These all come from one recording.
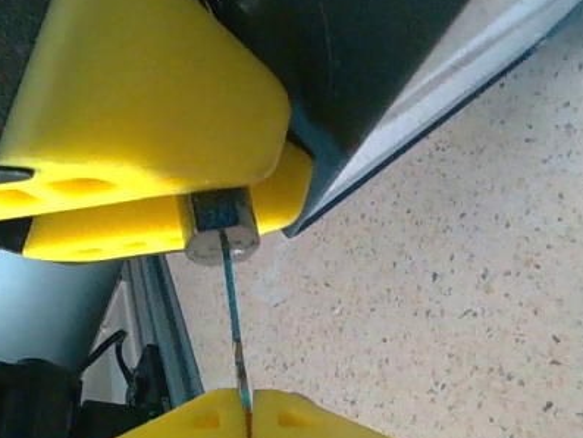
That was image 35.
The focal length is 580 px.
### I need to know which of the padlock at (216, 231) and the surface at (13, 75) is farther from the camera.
the padlock at (216, 231)

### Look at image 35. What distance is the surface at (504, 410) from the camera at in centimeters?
20.9 cm

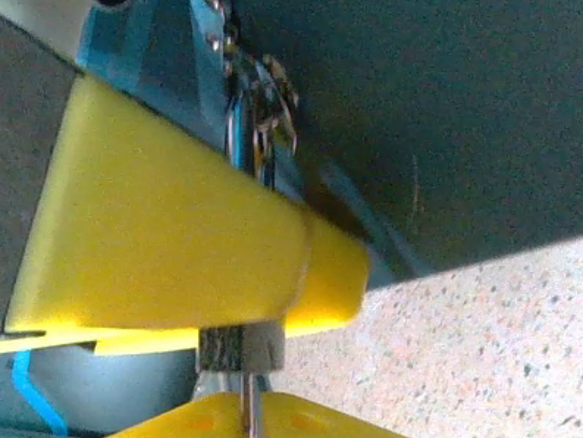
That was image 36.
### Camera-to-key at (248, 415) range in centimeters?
8.2 cm

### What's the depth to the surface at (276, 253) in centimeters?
8.3 cm

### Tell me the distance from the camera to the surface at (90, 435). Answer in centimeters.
77.5 cm

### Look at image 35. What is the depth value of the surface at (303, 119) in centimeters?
11.1 cm

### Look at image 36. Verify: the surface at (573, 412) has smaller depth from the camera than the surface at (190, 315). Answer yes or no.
no

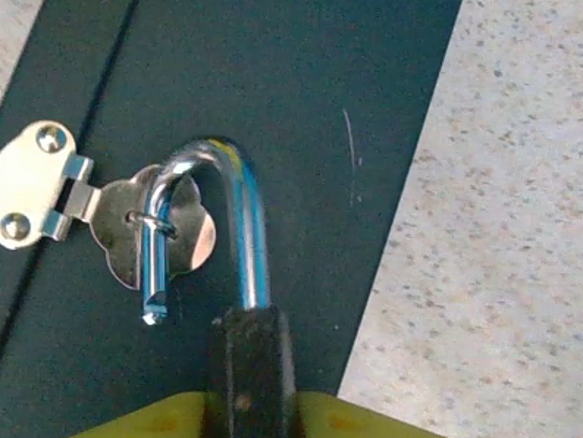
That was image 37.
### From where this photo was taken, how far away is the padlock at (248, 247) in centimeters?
8.9 cm

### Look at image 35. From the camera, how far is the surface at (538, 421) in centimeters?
19.7 cm

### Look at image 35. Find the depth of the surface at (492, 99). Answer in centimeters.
25.2 cm

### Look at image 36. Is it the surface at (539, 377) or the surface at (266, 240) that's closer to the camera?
the surface at (266, 240)

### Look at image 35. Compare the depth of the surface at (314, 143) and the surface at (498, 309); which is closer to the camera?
the surface at (314, 143)

